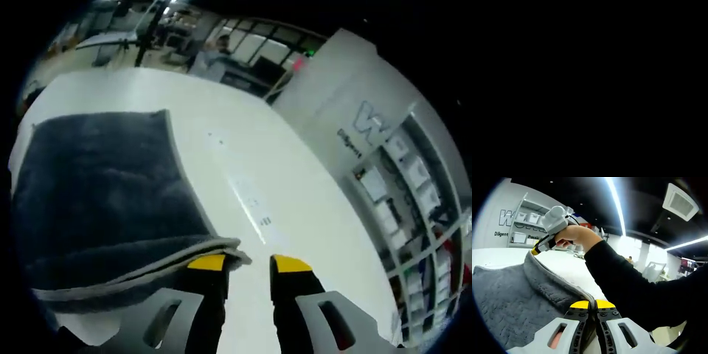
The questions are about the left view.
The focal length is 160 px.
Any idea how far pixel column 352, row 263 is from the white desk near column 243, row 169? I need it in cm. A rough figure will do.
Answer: about 43 centimetres
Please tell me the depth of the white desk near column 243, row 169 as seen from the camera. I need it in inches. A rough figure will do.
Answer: about 13 inches
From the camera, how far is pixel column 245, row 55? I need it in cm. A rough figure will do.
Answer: about 341 centimetres
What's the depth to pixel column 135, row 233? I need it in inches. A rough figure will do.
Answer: about 5 inches
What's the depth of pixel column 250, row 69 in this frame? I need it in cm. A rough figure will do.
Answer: about 221 centimetres
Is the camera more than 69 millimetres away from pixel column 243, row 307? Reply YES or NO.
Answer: YES
